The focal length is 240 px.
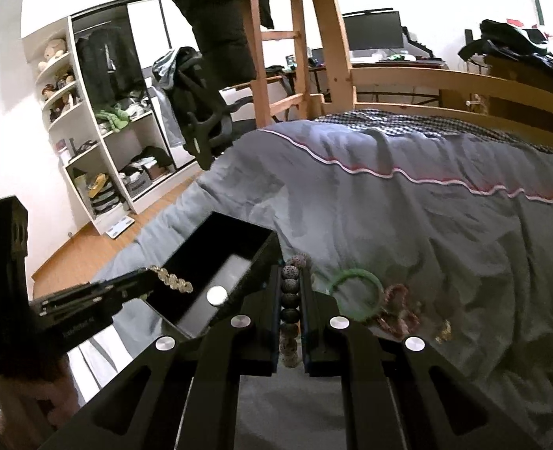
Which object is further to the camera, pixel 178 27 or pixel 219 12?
pixel 178 27

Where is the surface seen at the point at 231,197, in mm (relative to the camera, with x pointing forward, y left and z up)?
(417, 79, 48)

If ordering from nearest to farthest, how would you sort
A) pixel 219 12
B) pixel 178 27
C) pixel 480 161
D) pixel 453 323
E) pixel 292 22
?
pixel 453 323
pixel 480 161
pixel 219 12
pixel 292 22
pixel 178 27

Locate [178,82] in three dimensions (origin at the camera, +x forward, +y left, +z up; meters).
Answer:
(1.210, 0.612, 0.855)

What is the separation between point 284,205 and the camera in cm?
40.0

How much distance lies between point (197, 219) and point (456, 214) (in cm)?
42.7

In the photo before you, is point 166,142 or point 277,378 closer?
point 277,378

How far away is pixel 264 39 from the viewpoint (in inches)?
24.18

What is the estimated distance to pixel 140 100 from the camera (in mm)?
1804

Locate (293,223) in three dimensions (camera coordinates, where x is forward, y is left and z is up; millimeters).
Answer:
(382, -27, 2)

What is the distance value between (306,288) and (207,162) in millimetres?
1611

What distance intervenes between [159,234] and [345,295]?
322 mm

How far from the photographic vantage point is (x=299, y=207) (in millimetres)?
404

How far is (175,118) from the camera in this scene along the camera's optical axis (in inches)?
52.45

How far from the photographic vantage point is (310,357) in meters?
0.068

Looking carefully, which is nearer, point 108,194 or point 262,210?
point 262,210

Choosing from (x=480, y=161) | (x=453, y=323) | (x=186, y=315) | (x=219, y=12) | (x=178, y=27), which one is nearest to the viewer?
(x=453, y=323)

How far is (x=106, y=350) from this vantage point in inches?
9.30

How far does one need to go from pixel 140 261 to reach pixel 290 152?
0.355 m

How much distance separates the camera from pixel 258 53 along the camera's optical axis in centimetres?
60.7

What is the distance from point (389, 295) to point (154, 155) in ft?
7.963

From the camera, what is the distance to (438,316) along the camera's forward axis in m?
0.223

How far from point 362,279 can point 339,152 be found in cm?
31.9
